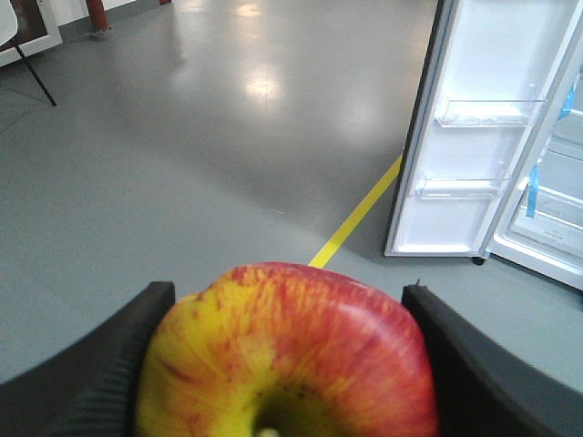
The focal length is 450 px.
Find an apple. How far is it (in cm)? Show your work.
Location: (286, 350)
Endpoints: (148, 349), (424, 349)
Apparent size = 424 - 148 = 276 px
Real size ≈ 5.9 cm
Depth = focal length × real size / apparent size = 450 × 5.9 / 276 = 9.6 cm
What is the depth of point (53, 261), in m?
1.720
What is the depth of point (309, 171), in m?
2.154
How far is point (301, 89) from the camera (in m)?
2.783
